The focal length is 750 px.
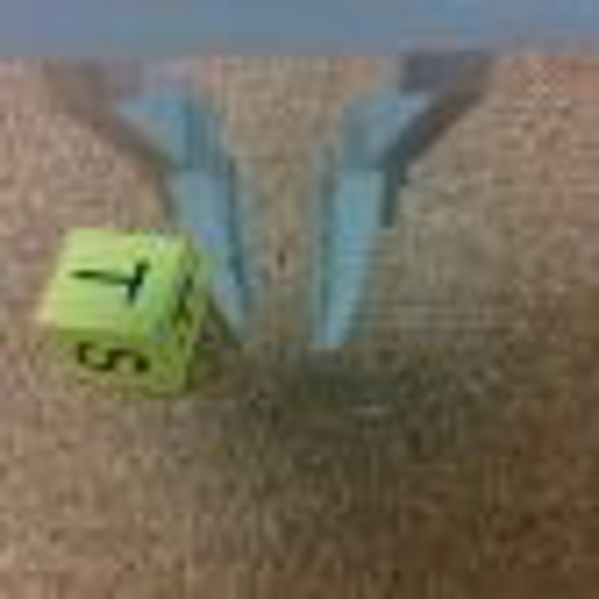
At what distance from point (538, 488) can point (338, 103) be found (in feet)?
0.550

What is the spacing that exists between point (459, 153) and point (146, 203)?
0.117 meters

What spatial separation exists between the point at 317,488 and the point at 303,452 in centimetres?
1.1

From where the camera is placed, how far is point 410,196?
268mm

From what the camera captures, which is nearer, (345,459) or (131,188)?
(345,459)

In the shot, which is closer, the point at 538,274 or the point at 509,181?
the point at 538,274

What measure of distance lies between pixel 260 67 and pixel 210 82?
2.2 centimetres

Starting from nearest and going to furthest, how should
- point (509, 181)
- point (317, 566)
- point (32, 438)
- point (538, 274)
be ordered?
point (317, 566)
point (32, 438)
point (538, 274)
point (509, 181)

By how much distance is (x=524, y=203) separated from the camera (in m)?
0.264

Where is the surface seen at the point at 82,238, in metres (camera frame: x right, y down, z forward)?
(-0.066, -0.018, 0.221)

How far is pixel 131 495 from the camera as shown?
8.27 inches

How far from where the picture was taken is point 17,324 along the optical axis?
245mm

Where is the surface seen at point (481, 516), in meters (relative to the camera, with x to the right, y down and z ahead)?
(0.047, 0.058, 0.202)

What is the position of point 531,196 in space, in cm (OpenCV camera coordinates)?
(7.9, -3.7, 26.6)

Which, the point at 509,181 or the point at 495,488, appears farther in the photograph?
the point at 509,181

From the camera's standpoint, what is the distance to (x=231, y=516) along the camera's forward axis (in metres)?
0.205

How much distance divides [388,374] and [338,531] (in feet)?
0.165

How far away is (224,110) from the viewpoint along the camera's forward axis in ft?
0.983

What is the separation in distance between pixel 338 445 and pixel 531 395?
0.059 meters

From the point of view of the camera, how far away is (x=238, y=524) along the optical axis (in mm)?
204

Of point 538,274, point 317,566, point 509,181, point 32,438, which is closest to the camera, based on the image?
point 317,566

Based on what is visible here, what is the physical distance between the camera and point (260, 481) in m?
0.210

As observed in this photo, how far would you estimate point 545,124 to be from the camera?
28.6cm
